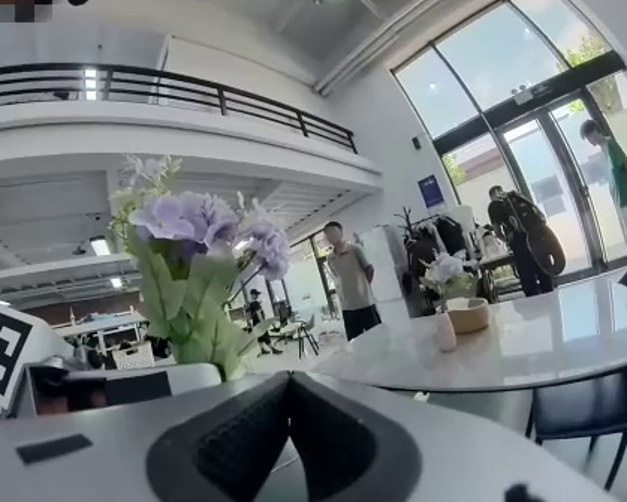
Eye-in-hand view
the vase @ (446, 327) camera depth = 0.66m
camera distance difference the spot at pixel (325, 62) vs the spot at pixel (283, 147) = 1.64m
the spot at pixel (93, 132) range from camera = 1.21m
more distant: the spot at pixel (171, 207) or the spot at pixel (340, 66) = the spot at pixel (340, 66)
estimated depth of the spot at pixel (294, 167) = 2.56m
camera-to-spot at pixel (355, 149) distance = 4.21m
